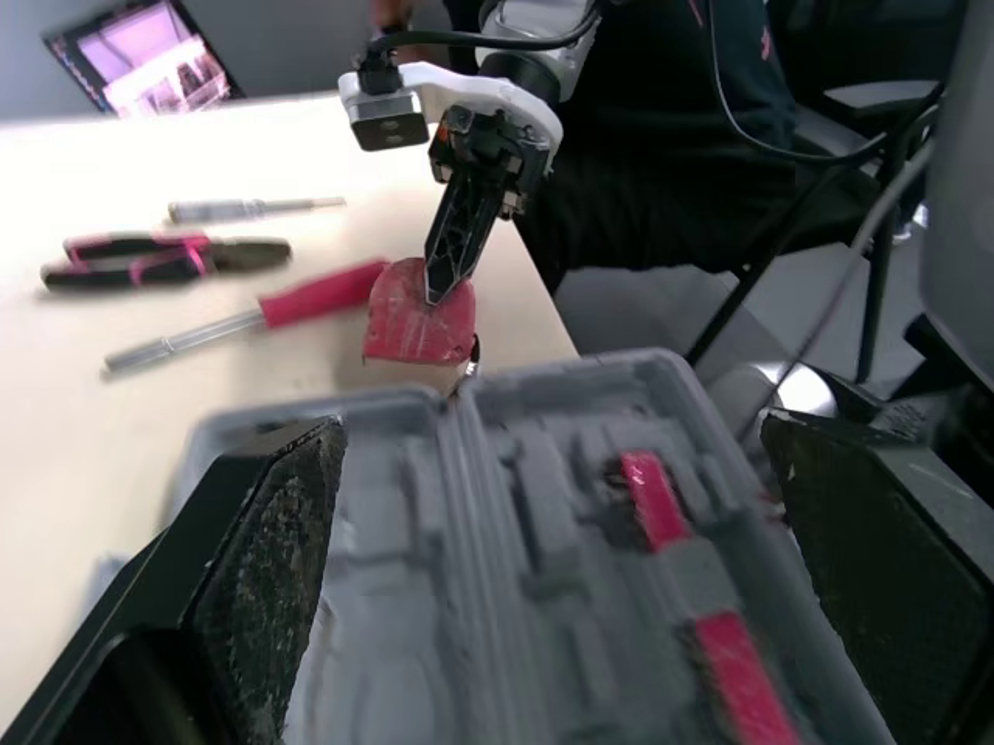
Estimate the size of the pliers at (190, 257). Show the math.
Physical size ≈ 16.5 cm
Edges: (57, 264), (290, 252)
Size in the image = √((290 - 57)² + (264 - 252)²) = 233 px
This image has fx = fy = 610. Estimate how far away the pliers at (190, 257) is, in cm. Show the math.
Distance = focal length · physical size / size in the image = 610 · 16.5 / 233 = 43.2 cm
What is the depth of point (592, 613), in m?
0.227
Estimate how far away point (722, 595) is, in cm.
22.2
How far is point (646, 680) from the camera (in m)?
0.211
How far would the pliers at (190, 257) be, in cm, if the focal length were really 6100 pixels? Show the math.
Distance = focal length · physical size / size in the image = 6100 · 16.5 / 233 = 432.0 cm
